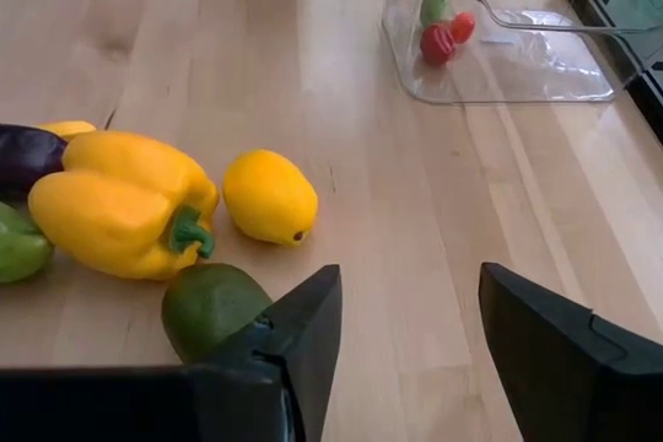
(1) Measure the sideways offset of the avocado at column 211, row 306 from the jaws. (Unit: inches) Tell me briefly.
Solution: 3.4 in to the left, approximately.
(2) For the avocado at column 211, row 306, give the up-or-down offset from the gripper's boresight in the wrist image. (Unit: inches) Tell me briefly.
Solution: Estimate: 1.9 in down.
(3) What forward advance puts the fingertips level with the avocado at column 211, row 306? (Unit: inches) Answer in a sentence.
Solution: It's 2.7 in.
